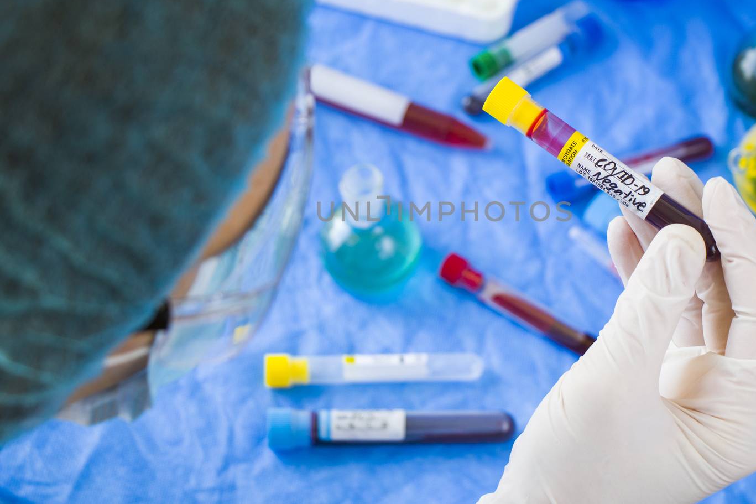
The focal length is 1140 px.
Measure how far the blood collection tube seen at (382, 427) and the yellow capped tube seen at (592, 161) are from each other. Round it.
around 15 centimeters

Would you say the surface at (194, 58) is behind the blood collection tube seen at (382, 427), depth-wise, from the camera's view?
nope

Judging from the image, how far is the surface at (192, 53) from the surface at (439, 342)? Round it.
around 24 centimeters

ok so the yellow capped tube seen at (592, 161) and the surface at (439, 342), which one is further away from the camera in this shot
the surface at (439, 342)

Work out how far the surface at (194, 58) is from the surface at (20, 199). Round it.
around 6 centimeters

What depth does the camera see the surface at (20, 199) at? Round it.
around 31 centimeters

Tell me the distance from the viewpoint to the surface at (192, 53). Round it.
around 31 centimeters

